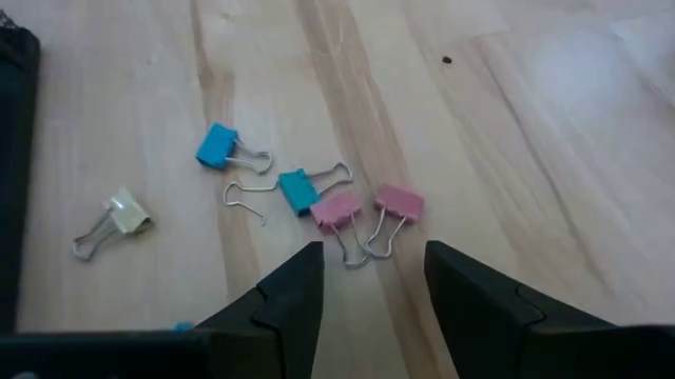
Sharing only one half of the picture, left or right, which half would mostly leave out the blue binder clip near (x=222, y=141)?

Right.

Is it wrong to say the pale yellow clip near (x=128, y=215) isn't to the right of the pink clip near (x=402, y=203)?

No.

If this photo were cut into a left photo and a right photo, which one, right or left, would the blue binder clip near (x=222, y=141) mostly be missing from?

Right.

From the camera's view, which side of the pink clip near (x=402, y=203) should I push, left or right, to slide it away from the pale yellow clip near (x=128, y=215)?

Left.

